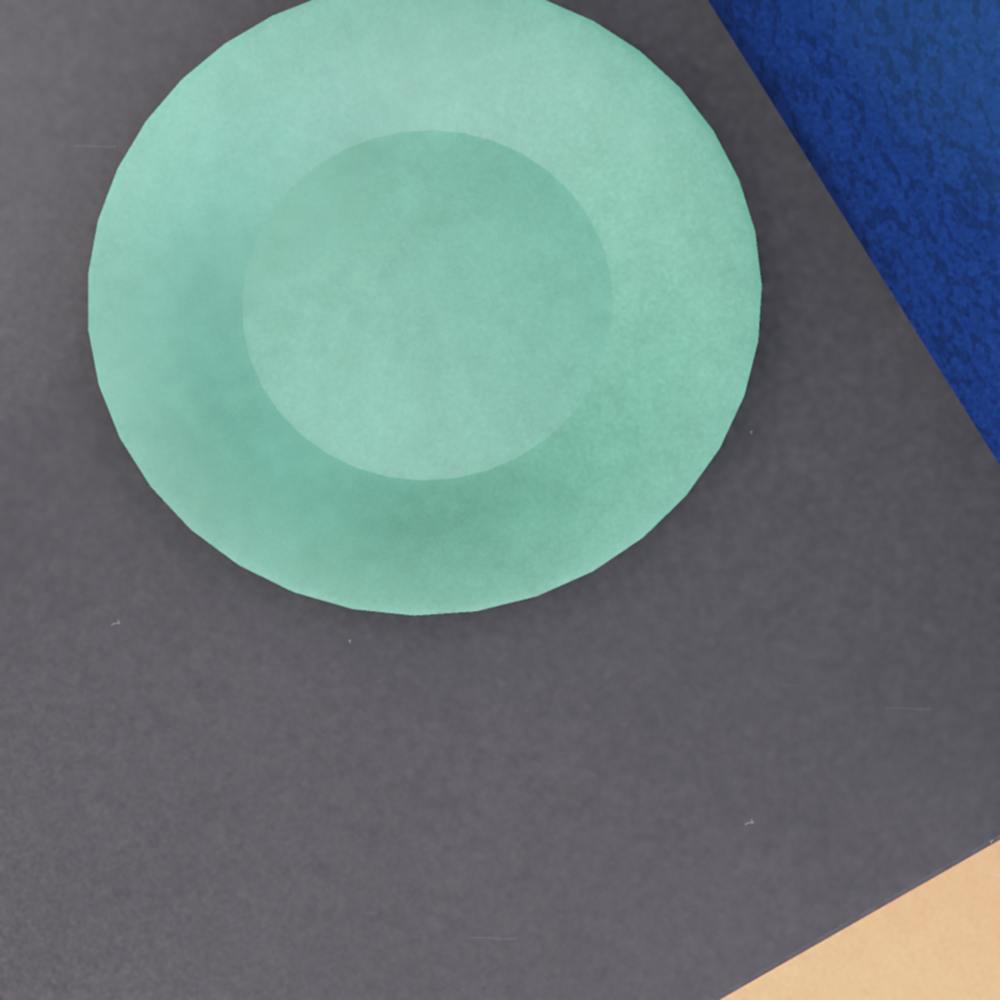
is the plate at <424, 300> closer than 0.3 m to the camera
(Y/N) N
I'd like the distance from the camera to the spot at <440, 98>. (in meters) Close to 0.47 m.
In this picture, how far from the camera is the spot at <146, 370> in meters? I'd say 0.43 m.
i need the depth for the spot at <158, 333>
(in meters) Approximately 0.44 m.
quick q: the spot at <230, 426> under 0.8 m from the cam? (Y/N) Y
In this picture, how far from the camera is the spot at <756, 181> in meters? It's 0.47 m away.
Please verify whether the lens is less than 0.9 m from the spot at <821, 294>. (Y/N) Y
